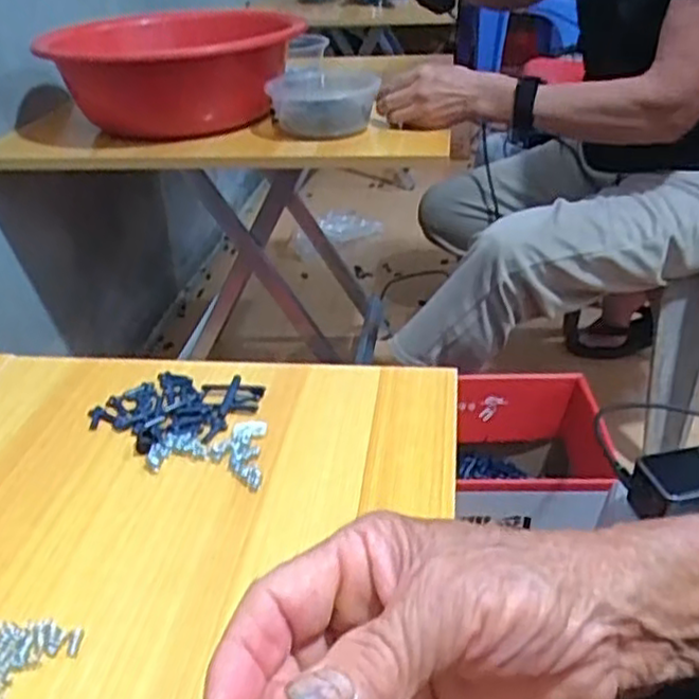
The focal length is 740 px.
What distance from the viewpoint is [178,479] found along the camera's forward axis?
390 mm

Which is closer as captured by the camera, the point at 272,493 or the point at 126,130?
the point at 272,493

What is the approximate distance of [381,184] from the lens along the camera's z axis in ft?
6.938

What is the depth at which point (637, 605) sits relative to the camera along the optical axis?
224 mm

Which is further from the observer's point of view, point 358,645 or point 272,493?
point 272,493

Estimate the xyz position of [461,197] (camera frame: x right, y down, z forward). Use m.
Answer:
(0.179, -0.244, 1.187)

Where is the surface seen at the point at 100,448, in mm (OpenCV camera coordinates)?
(-140, 56, 417)

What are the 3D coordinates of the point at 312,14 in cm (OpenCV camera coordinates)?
(-9.8, -90.4, 199.4)

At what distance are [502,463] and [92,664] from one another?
0.795 m

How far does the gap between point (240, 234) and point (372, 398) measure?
712mm

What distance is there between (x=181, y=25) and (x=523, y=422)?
0.721 metres

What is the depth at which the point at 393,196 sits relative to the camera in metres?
2.144

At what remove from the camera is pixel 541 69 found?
2.040m

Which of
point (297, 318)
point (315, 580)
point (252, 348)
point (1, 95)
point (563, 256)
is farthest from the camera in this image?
point (252, 348)

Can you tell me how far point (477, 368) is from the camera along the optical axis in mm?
983

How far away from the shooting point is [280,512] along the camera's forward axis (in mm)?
366

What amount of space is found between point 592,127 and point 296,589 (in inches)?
30.86

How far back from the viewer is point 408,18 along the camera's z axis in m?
1.865

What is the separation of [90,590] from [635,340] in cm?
121.1

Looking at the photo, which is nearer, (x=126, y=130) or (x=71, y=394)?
(x=71, y=394)

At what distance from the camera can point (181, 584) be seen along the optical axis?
329 millimetres

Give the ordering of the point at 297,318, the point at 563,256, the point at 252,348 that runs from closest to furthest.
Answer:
the point at 563,256 → the point at 297,318 → the point at 252,348

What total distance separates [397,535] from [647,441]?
1013 millimetres
